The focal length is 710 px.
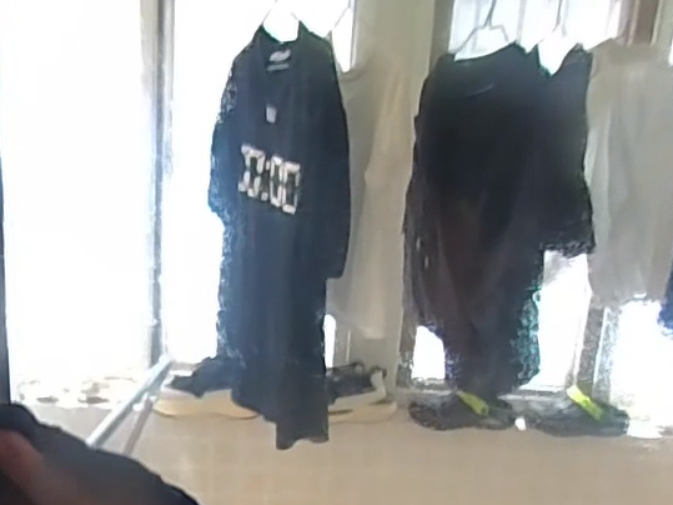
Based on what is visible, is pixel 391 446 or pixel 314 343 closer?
pixel 314 343

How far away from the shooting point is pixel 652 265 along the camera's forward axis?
4.108 ft

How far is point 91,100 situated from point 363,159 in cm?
78.1

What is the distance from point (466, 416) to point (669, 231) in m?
0.77

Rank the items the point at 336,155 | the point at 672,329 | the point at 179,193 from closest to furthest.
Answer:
1. the point at 336,155
2. the point at 672,329
3. the point at 179,193

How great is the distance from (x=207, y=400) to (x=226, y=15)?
966 millimetres

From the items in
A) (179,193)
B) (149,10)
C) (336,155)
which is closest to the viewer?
(336,155)

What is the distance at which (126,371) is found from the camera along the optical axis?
180.4 cm

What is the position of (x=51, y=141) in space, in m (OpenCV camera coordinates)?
(-0.654, -0.248, 1.705)

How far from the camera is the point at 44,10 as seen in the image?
1615 mm

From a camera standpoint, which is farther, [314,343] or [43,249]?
[43,249]

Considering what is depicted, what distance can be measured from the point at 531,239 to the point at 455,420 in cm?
70.9

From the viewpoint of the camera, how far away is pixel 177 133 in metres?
1.86

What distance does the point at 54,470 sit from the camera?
30.4 centimetres

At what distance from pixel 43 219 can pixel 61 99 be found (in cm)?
28.0

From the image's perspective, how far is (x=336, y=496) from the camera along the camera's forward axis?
1.88m

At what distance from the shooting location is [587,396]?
6.136 feet

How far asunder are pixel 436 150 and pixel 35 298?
3.406ft

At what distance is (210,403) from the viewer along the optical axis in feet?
5.99

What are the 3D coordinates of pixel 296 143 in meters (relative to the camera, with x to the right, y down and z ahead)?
(-0.068, -0.186, 1.264)

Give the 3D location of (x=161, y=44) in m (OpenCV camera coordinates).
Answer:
(-0.409, -0.483, 1.757)

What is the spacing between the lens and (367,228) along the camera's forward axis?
1.24 m

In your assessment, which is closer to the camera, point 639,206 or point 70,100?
point 639,206
